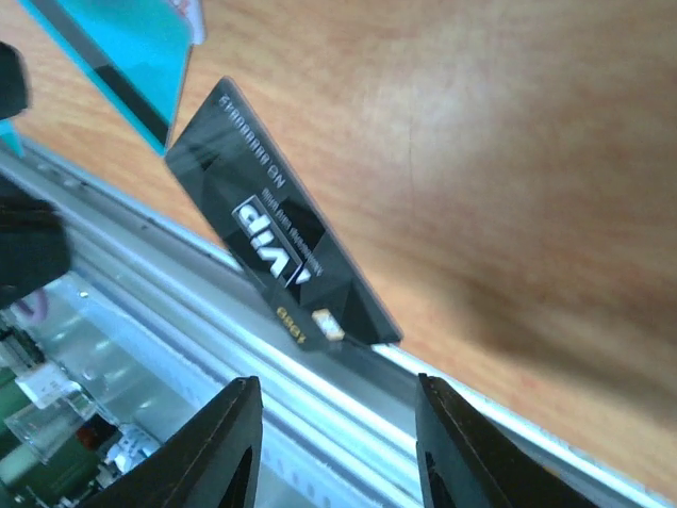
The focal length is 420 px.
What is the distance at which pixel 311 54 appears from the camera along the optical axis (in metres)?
0.08

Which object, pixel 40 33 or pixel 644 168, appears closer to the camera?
pixel 644 168

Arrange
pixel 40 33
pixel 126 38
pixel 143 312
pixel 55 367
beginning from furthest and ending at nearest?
pixel 55 367 > pixel 143 312 > pixel 40 33 > pixel 126 38

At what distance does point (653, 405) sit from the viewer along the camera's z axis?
83 mm

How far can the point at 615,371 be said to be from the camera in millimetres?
84

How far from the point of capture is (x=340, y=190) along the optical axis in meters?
0.10

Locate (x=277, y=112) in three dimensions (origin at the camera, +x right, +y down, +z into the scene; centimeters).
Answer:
(-1.4, -3.4, 9.8)

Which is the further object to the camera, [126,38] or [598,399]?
[126,38]

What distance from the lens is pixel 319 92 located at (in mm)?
88

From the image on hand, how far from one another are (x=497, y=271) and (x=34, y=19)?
6.66 inches

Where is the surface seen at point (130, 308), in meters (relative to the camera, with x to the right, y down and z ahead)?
(-0.128, 0.033, 0.255)

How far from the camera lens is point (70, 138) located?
0.18m

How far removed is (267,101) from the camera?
0.10m

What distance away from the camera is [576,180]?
0.07m

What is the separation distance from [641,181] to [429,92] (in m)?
0.04

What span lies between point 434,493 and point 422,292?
0.143 feet

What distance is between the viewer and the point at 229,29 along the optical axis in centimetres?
9.3

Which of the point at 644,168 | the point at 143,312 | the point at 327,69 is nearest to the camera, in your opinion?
the point at 644,168

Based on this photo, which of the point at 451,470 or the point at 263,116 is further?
the point at 263,116

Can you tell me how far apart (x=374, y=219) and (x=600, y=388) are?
0.06 metres

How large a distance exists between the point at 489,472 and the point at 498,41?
65 millimetres

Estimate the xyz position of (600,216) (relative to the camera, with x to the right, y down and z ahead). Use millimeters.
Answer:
(43, -6, 69)

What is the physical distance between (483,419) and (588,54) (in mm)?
58
